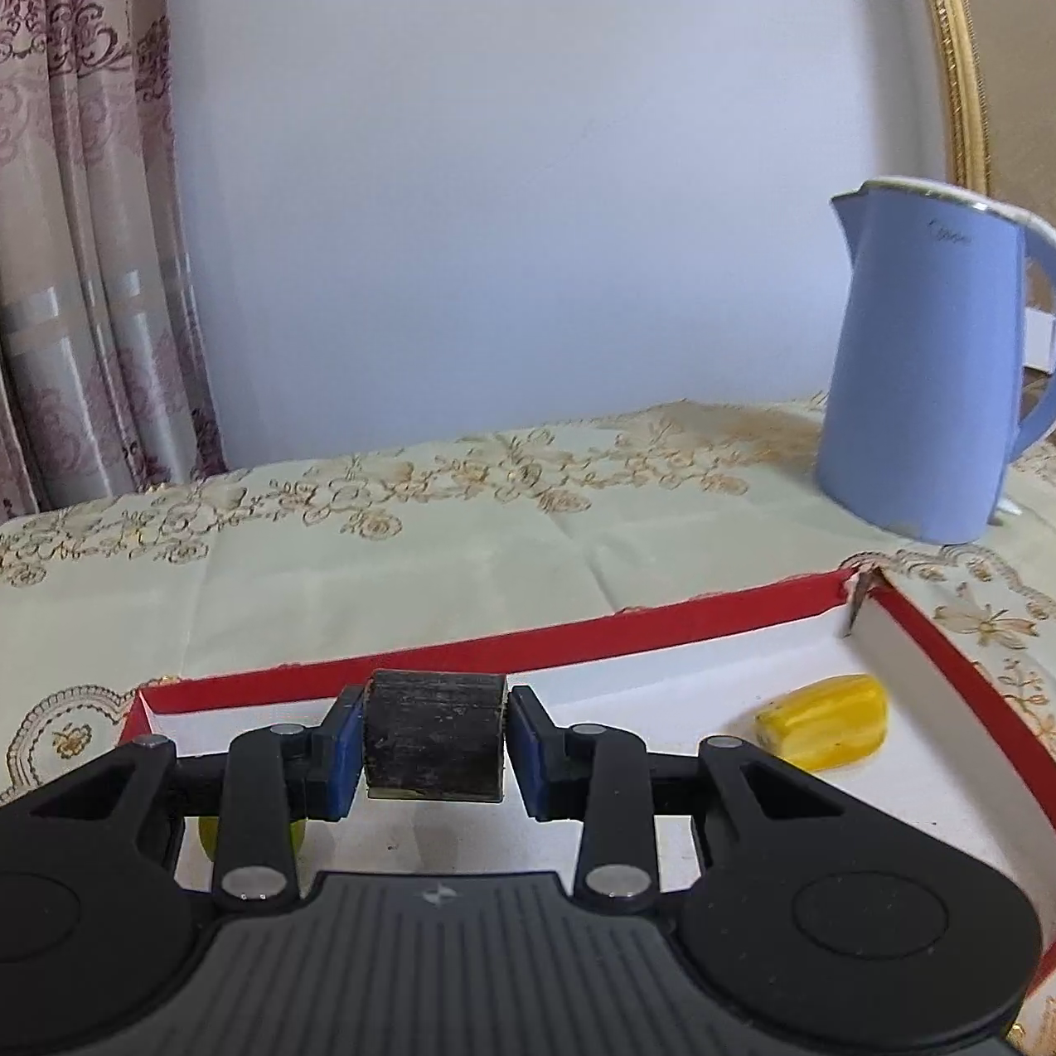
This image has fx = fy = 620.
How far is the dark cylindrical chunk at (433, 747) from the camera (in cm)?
14.6
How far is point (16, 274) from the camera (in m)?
0.565
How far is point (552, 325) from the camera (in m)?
0.937
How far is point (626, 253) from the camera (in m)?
0.843
